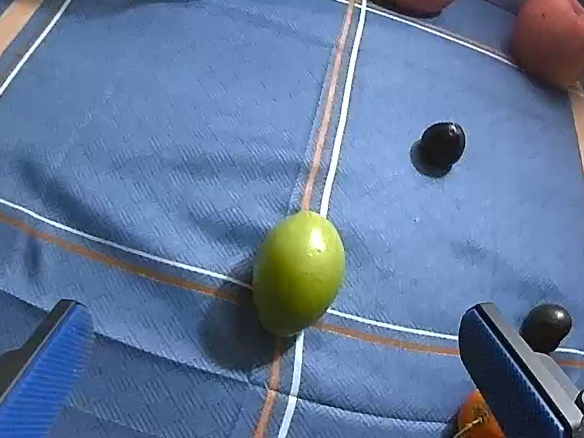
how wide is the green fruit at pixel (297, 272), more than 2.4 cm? Yes.
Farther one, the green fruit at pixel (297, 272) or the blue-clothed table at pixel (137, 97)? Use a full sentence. Comparing how far the green fruit at pixel (297, 272) and the blue-clothed table at pixel (137, 97) are from the camera, the farther is the blue-clothed table.
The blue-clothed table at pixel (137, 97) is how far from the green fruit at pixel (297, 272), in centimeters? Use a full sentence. The 3D distance between the green fruit at pixel (297, 272) and the blue-clothed table at pixel (137, 97) comes to 13.6 cm.
